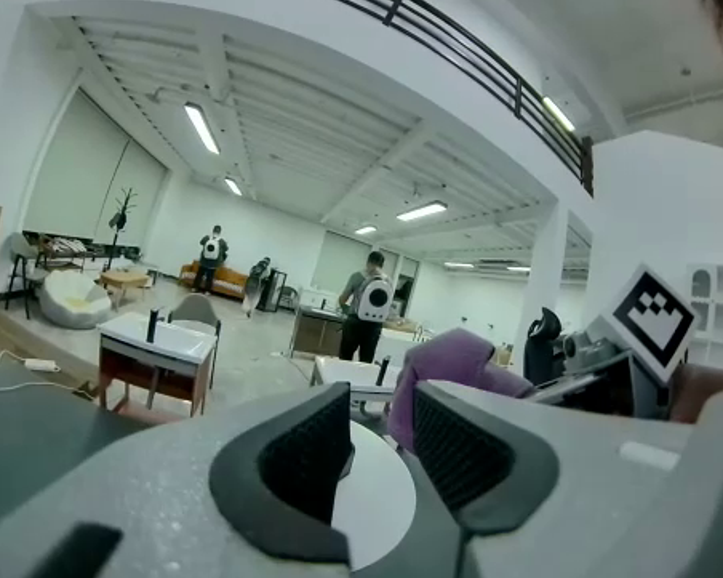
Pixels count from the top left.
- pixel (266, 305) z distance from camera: 17 feet.
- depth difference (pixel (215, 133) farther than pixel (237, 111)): 2 feet.
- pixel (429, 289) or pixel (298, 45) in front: Pixel (298, 45).
